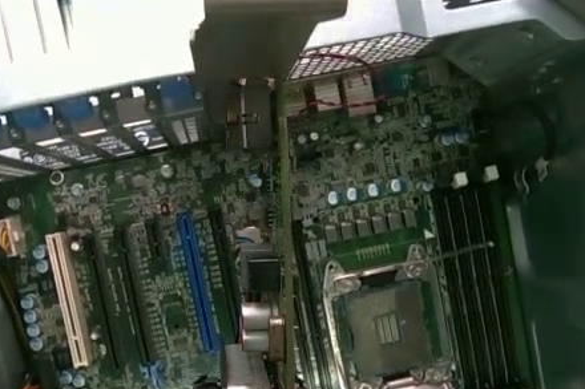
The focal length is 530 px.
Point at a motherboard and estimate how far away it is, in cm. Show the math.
Location: (122, 247)
Edges: (29, 344), (511, 264)
Apparent size = sqrt((511 - 29)**2 + (344 - 264)**2) = 489 px
Actual size ~ 31.8 cm
Distance from the camera = focal length * actual size / apparent size = 530 * 31.8 / 489 = 34.5 cm
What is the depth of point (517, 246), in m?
0.338
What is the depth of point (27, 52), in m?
0.352
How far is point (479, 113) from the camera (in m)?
0.338
